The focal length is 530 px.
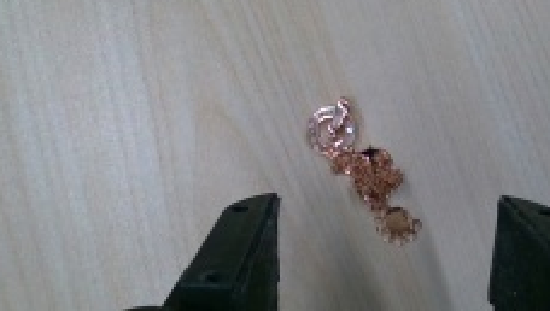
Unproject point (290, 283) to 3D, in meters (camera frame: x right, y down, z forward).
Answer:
(0.004, 0.032, 0.130)

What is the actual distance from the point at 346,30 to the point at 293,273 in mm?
65

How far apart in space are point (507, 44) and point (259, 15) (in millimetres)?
66

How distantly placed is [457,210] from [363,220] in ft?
0.079

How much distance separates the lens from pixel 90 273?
0.136m

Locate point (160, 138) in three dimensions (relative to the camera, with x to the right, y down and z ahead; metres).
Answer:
(-0.029, -0.004, 0.141)

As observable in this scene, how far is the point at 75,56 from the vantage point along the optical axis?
148 mm

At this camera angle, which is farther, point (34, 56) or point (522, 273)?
point (34, 56)

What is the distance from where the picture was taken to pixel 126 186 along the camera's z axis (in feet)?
0.457

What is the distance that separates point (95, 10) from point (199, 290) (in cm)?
10.5

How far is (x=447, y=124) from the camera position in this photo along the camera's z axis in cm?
13.3

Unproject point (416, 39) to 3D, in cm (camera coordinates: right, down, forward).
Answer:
(3.8, -3.1, 13.8)

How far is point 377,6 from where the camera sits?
0.464 feet

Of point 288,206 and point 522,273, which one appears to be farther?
point 288,206

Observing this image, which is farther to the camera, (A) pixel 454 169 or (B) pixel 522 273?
(A) pixel 454 169

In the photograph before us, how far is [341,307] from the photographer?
0.128 meters

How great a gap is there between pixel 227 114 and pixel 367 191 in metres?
0.041

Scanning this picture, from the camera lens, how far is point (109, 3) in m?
0.150

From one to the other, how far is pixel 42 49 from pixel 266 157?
0.067 metres

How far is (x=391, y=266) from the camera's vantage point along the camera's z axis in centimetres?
12.8

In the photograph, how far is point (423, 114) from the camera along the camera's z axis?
0.440 feet
